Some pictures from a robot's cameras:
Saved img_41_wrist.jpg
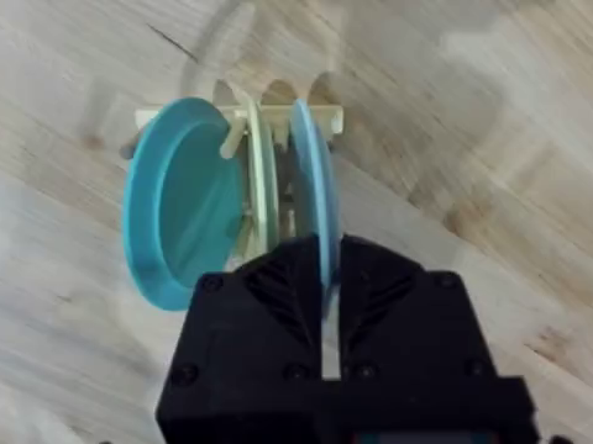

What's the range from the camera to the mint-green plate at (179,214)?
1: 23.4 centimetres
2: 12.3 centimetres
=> 1: 23.4 centimetres
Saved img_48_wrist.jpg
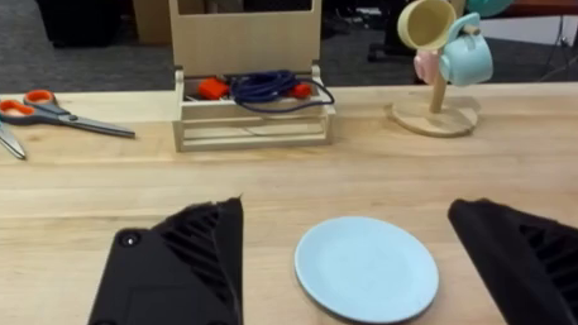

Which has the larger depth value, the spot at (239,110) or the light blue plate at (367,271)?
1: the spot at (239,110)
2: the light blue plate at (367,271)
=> 1: the spot at (239,110)
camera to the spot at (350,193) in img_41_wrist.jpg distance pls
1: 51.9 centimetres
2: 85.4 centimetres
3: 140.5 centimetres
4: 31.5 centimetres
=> 4: 31.5 centimetres
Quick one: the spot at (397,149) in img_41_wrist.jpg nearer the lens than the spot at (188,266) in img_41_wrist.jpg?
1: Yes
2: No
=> 2: No
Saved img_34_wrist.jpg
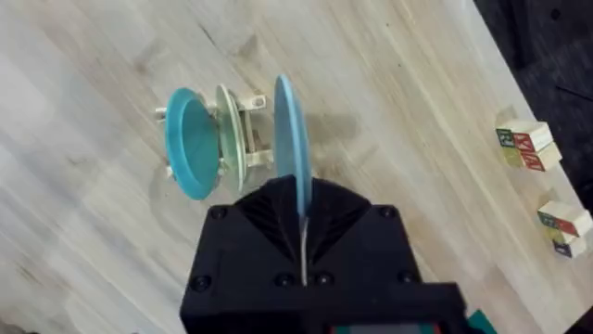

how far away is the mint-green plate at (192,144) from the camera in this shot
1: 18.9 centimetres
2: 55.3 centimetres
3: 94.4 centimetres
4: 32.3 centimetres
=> 4: 32.3 centimetres
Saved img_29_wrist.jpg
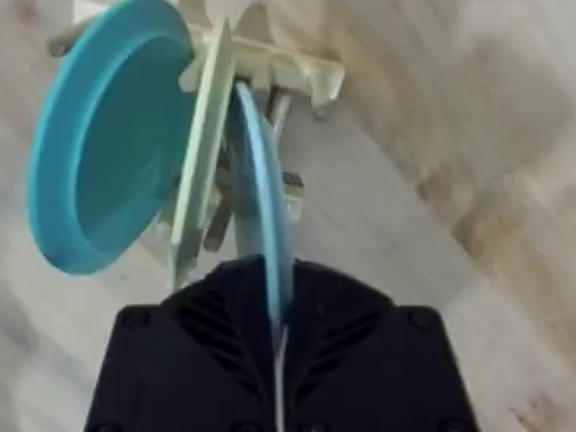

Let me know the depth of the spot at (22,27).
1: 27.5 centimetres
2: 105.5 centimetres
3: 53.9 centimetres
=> 1: 27.5 centimetres
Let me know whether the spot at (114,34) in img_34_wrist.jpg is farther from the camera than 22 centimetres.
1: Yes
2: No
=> 1: Yes
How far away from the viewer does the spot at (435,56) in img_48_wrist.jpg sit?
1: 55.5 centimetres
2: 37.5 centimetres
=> 1: 55.5 centimetres
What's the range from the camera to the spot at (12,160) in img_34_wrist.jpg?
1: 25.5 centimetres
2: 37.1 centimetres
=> 2: 37.1 centimetres
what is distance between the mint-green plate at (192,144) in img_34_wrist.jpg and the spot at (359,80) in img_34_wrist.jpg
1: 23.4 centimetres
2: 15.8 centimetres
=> 1: 23.4 centimetres
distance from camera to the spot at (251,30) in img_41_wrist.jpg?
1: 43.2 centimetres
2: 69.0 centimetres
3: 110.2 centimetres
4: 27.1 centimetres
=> 4: 27.1 centimetres
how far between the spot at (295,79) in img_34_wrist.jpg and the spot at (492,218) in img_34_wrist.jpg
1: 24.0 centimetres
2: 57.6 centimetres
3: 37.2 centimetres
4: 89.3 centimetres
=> 3: 37.2 centimetres
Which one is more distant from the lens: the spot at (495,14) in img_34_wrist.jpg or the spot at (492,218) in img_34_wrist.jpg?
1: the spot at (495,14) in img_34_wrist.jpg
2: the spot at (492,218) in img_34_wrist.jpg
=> 1: the spot at (495,14) in img_34_wrist.jpg
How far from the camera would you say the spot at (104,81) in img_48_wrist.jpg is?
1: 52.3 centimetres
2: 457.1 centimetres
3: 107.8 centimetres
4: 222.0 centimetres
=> 4: 222.0 centimetres
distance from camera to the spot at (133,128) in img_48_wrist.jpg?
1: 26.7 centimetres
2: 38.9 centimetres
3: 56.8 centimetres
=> 3: 56.8 centimetres
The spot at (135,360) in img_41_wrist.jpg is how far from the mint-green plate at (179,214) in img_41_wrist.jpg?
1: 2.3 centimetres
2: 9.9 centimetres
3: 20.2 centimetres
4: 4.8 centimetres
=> 3: 20.2 centimetres
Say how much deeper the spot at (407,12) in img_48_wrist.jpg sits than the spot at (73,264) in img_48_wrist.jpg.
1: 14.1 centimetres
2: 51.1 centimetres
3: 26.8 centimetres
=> 1: 14.1 centimetres
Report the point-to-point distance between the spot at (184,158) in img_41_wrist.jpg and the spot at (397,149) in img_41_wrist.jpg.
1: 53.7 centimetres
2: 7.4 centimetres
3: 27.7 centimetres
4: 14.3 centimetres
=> 4: 14.3 centimetres
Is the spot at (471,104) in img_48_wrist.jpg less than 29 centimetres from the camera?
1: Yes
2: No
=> 2: No
